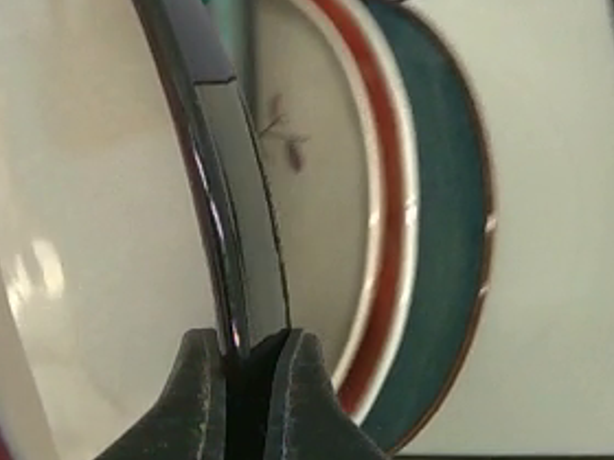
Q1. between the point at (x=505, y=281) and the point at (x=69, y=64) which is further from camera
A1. The point at (x=505, y=281).

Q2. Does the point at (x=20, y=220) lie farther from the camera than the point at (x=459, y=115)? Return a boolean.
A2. False

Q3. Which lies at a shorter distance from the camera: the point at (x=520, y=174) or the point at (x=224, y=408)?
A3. The point at (x=224, y=408).

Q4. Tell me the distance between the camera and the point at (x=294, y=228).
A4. 310 mm.

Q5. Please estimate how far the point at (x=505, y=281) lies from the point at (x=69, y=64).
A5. 228 mm.

